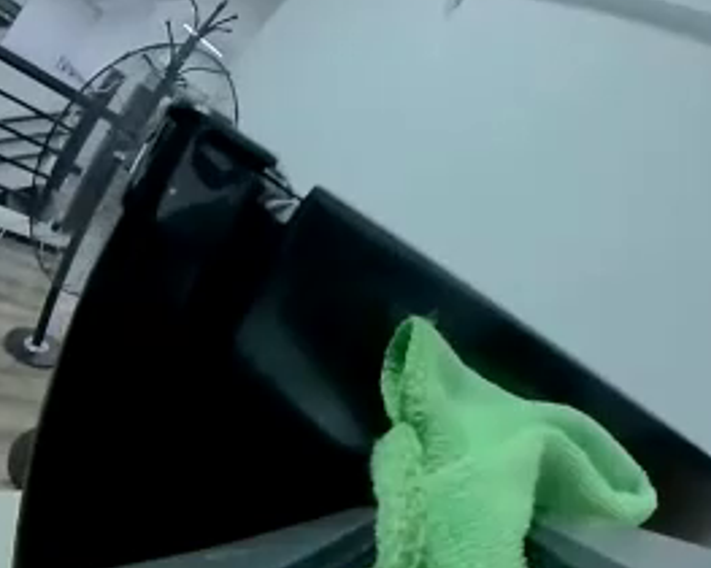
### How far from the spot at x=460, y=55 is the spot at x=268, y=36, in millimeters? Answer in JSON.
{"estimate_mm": 1055}

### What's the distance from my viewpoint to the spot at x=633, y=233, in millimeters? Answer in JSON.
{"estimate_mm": 676}

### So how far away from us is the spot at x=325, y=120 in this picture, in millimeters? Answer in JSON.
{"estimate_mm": 1293}

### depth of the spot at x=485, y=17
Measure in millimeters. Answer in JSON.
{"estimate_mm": 1073}

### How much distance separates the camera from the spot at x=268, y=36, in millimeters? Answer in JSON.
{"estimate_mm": 1734}

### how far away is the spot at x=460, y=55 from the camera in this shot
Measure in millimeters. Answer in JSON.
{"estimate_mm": 1071}

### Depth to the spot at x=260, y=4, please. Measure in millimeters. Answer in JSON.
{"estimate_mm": 2253}

